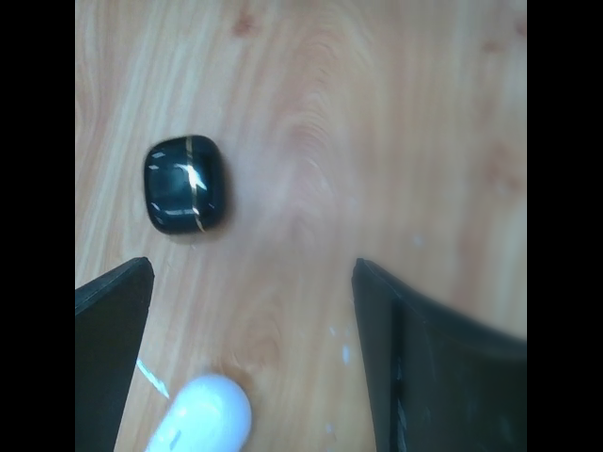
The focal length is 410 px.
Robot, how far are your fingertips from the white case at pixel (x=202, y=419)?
About 8.9 cm.
